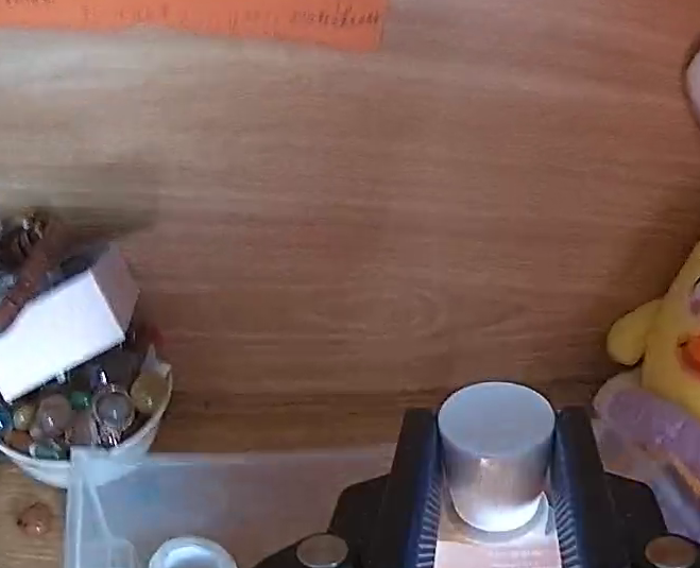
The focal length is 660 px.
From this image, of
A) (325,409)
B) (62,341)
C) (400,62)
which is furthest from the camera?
(325,409)

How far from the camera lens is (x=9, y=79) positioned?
279 millimetres

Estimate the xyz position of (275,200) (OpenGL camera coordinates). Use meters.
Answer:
(-0.039, 0.043, -0.338)

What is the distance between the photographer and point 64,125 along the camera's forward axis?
0.976 feet

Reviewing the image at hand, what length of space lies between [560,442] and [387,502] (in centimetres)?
3.2

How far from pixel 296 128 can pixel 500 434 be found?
9.45 inches

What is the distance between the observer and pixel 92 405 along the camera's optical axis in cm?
29.0

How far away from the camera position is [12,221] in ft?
1.03

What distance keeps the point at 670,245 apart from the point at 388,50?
9.13 inches

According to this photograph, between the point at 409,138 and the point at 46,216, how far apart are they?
188 millimetres

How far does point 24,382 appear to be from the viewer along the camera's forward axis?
0.28 metres

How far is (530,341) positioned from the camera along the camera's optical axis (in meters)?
0.42

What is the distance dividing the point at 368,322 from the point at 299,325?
0.135 feet

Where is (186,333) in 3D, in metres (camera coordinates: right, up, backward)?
(-0.096, -0.029, -0.370)

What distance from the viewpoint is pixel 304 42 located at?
29.5 centimetres

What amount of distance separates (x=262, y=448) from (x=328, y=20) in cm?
23.7

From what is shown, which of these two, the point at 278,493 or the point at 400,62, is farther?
the point at 400,62

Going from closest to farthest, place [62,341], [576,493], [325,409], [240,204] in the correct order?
1. [576,493]
2. [62,341]
3. [240,204]
4. [325,409]

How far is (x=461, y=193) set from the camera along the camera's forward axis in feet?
1.15

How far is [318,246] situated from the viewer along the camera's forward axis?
0.36 m

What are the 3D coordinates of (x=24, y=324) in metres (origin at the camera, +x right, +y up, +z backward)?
(-0.148, -0.018, -0.267)

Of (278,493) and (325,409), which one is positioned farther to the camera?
(325,409)

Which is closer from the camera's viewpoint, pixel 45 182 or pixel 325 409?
pixel 45 182
